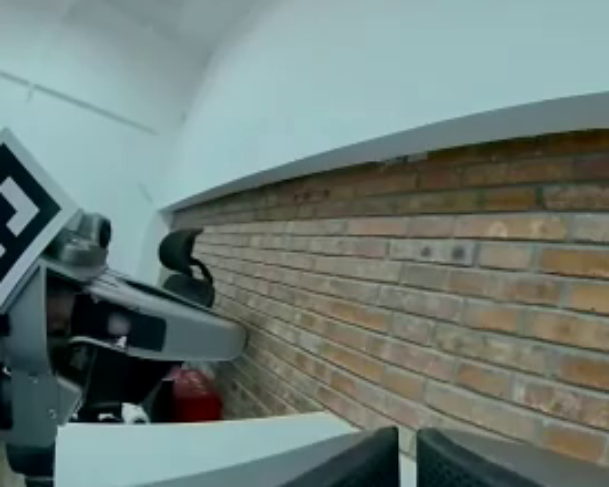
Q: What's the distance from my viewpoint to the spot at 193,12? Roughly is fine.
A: 301 centimeters.
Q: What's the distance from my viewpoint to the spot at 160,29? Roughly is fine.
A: 339 centimeters.
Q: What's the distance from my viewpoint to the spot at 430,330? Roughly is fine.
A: 67 centimeters.
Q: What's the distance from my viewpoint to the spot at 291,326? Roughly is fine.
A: 117 centimeters.
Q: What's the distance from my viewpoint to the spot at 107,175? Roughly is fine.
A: 331 centimeters.
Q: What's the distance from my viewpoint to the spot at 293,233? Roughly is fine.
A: 131 centimeters.
